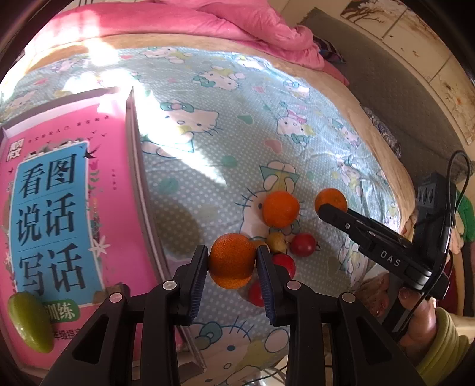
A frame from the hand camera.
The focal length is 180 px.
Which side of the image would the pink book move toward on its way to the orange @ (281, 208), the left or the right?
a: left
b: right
b
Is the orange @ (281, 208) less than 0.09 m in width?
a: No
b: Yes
b
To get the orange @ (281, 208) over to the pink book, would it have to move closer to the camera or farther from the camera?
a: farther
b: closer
b
